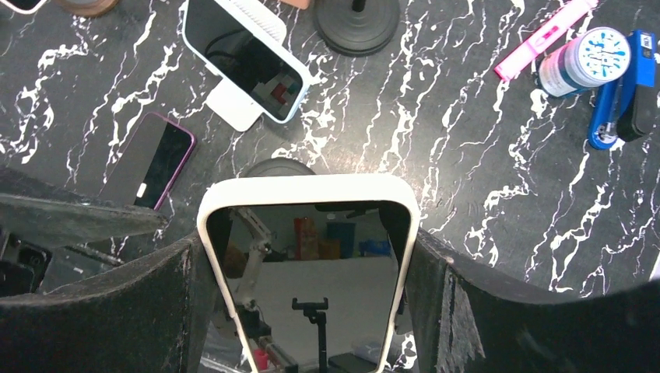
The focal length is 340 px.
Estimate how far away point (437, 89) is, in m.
0.448
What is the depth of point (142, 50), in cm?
43.2
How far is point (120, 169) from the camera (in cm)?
42.4
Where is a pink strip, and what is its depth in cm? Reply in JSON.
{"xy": [514, 62], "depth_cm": 44.5}
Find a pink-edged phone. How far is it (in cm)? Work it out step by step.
Position in the image: (156, 153)
Edges: (122, 151), (174, 180)
Size in pixels = √((174 − 122)² + (180 − 151)²) = 60 px
Actual size ≈ 7.5 cm
Depth = focal length × actual size / size in pixels = 340 × 7.5 / 60 = 42.5 cm
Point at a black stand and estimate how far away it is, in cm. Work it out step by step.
Position in the image: (356, 23)
Edges: (316, 28), (396, 28)
Size in pixels = 396 − 316 = 80 px
Actual size ≈ 10.3 cm
Depth = focal length × actual size / size in pixels = 340 × 10.3 / 80 = 43.8 cm
